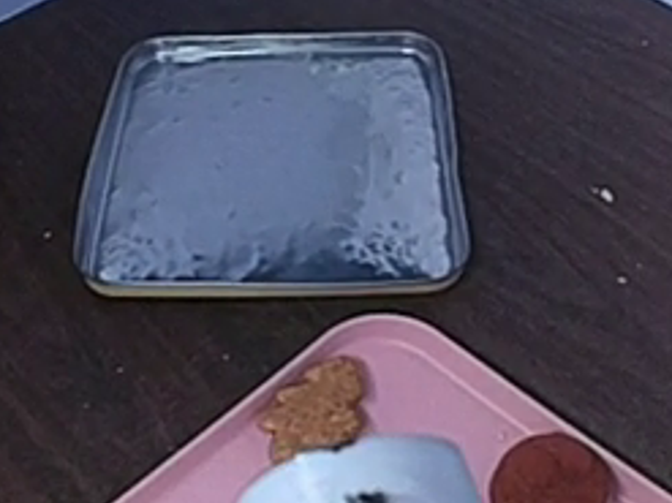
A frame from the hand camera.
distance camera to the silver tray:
473 mm
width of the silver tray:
191 mm
